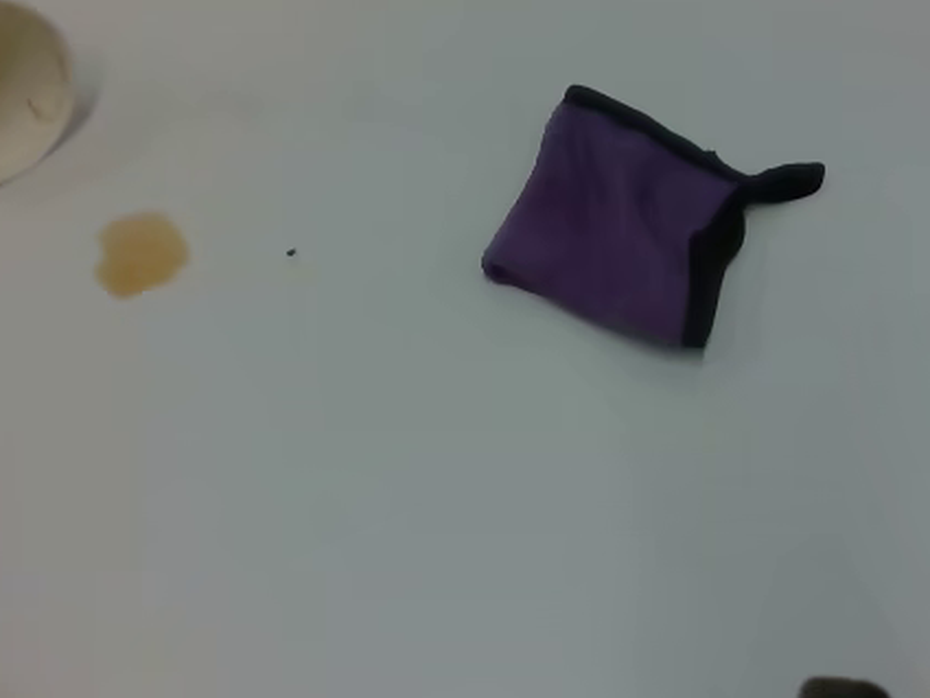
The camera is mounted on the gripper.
Operator: how wide the stain at column 147, row 248 is, in mm? A rough figure will do.
Robot: 39 millimetres
Operator: How far are the purple rag at column 622, row 230 and the stain at column 147, row 248 from each other, in mm? A rough figure will do.
Robot: 212 millimetres
Operator: How far off is the stain at column 147, row 248 from whoever took this picture, in mm? A rough figure will do.
Robot: 598 millimetres
